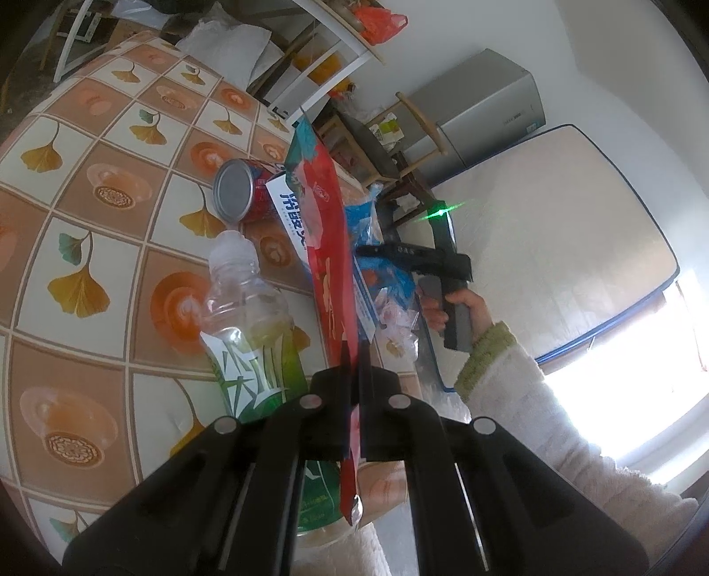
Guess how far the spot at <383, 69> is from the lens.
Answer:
about 171 cm
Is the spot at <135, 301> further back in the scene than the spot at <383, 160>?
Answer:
no
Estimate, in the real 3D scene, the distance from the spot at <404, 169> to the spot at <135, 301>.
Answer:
about 145 cm
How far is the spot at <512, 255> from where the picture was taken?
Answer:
about 150 cm
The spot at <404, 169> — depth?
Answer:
about 139 cm
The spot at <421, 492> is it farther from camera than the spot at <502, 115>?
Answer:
no
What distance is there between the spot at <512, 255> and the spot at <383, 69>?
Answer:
about 176 cm
